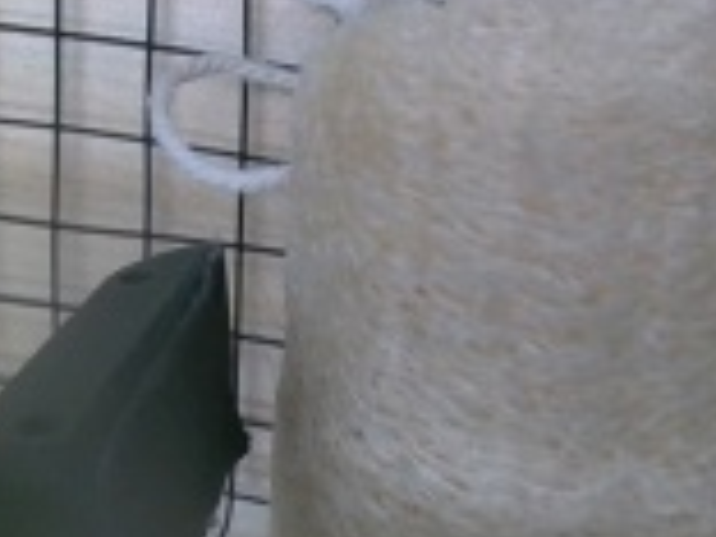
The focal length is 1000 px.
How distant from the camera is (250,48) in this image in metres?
0.138

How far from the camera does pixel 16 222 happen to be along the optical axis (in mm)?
152

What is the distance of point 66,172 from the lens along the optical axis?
148 mm

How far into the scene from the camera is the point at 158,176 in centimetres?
14.5

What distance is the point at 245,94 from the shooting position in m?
0.139

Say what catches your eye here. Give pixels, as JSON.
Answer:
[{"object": "loofah", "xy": [598, 387]}]

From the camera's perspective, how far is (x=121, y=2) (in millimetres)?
140

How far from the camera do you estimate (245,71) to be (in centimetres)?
13.7

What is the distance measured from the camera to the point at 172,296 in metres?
0.091

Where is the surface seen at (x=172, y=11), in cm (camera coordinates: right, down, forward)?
(-2.5, -3.5, 13.9)
